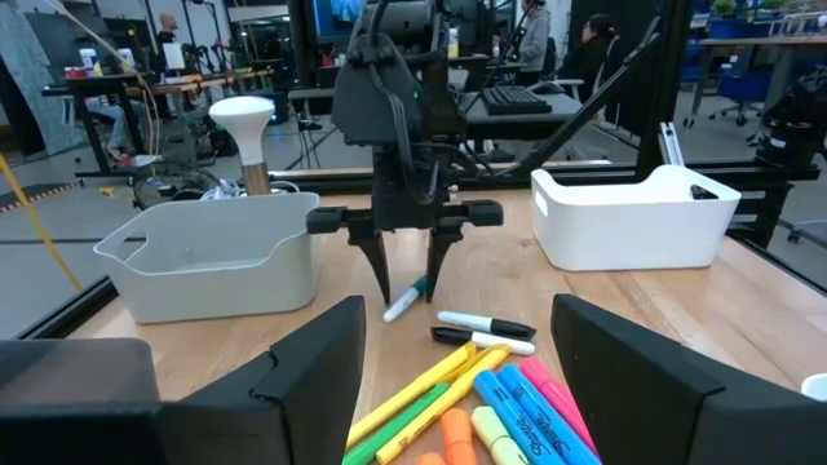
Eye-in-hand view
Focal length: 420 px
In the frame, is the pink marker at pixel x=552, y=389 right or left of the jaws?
right
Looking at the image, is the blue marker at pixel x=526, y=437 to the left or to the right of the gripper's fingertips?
right
